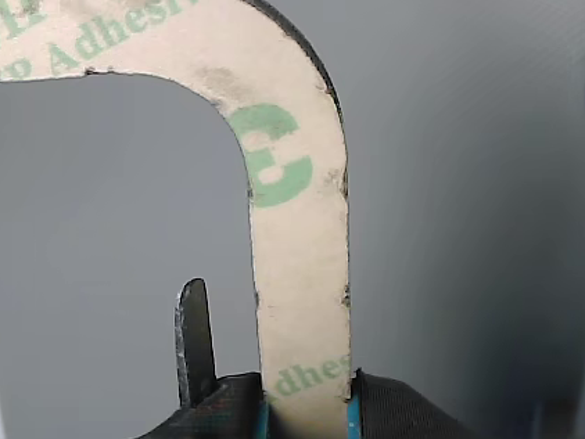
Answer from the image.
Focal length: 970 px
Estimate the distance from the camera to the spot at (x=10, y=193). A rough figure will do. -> The spot at (x=10, y=193) sits 8 inches from the camera.
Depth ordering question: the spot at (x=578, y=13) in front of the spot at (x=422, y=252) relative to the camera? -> yes
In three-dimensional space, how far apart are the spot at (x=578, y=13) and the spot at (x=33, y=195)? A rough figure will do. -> The spot at (x=578, y=13) and the spot at (x=33, y=195) sit about 5 inches from each other.
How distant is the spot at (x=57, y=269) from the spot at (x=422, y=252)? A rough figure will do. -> The direct distance between the spot at (x=422, y=252) and the spot at (x=57, y=269) works out to 3 inches.
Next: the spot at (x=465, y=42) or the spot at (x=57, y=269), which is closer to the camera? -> In the depth comparison of the spot at (x=465, y=42) and the spot at (x=57, y=269), the closer one is the spot at (x=465, y=42).
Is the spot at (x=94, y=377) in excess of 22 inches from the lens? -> no
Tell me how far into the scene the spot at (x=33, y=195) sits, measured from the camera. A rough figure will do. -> In this image, the depth of the spot at (x=33, y=195) is roughly 8 inches.
